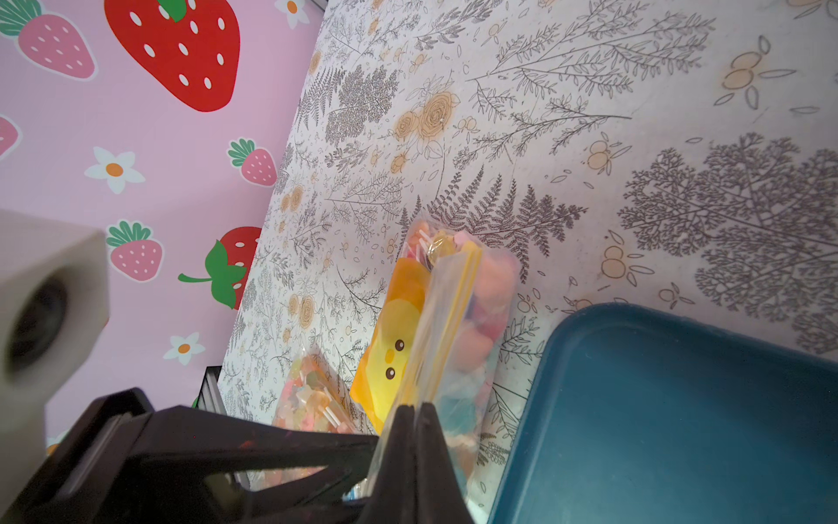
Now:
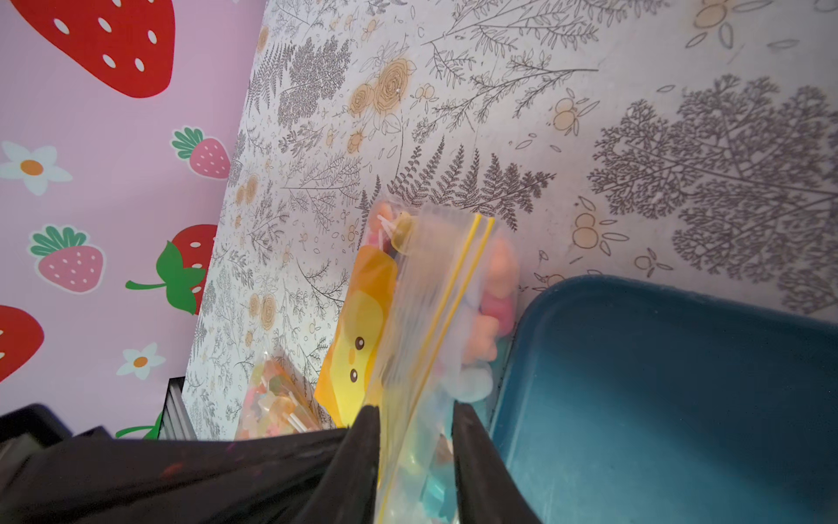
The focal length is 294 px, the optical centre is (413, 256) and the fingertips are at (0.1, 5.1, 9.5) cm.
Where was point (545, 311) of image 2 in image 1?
[573, 333]
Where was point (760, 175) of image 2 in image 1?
[779, 225]
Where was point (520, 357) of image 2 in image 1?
[547, 373]
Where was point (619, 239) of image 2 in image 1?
[645, 272]
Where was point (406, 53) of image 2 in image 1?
[451, 87]
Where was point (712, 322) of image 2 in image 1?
[729, 354]
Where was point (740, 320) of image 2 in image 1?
[754, 354]
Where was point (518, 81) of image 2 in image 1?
[556, 122]
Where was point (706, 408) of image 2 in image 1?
[720, 432]
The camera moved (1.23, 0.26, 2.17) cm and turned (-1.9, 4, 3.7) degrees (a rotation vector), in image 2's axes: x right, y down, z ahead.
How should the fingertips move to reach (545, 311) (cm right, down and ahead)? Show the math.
Same point in image 1: (573, 333)
Lens distortion: small
Corrected for the turn = (573, 333) rotated by (1.9, -4, -3.7) degrees = (550, 311)
Disparity in x = 550 - 545 = 5 px, too small to triangulate
Depth by eye ≈ 14.2 cm
Right of the camera ≈ 6.4 cm
Down from the camera ≈ 2.5 cm
From the fingertips = (right, down, depth) - fingertips = (6.4, 2.5, 14.2) - (0.1, 5.1, 9.5) = (6.3, -2.6, 4.7) cm
Would closing now pinch that exact spot? no
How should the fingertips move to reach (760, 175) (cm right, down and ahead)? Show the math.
Same point in image 1: (779, 225)
Lens distortion: small
Corrected for the turn = (779, 225) rotated by (1.9, -4, -3.7) degrees = (730, 197)
Disparity in x = 730 - 760 = -30 px
Pixels from centre = 730 - 413 = 317 px
Depth = (focal length * move right - pixels from centre * move ahead) / disparity = (294 * 1.23 - 317 * 2.17) / (-30) = (361.62 - 687.89) / (-30) = -326.27 / (-30) = 10.9 cm
Right of the camera ≈ 12.9 cm
Down from the camera ≈ -2.8 cm
From the fingertips = (right, down, depth) - fingertips = (12.9, -2.8, 10.9) - (0.1, 5.1, 9.5) = (12.8, -7.9, 1.4) cm
Would closing now pinch that exact spot? no
